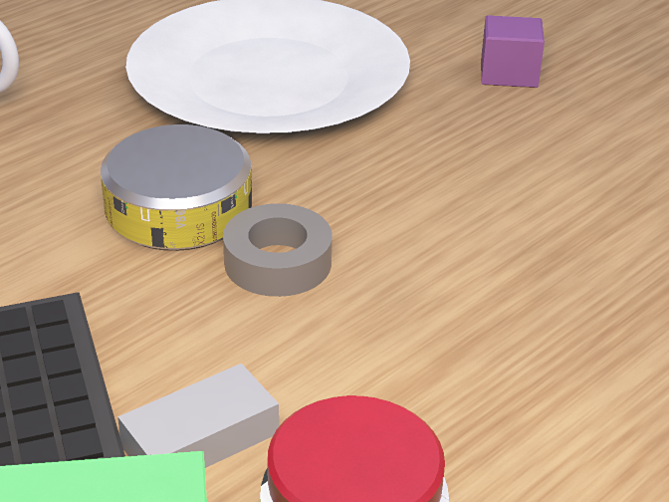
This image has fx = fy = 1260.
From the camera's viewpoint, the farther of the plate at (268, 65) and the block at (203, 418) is the plate.
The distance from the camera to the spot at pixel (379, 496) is 424 mm.
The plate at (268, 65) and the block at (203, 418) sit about 357 mm from each other.
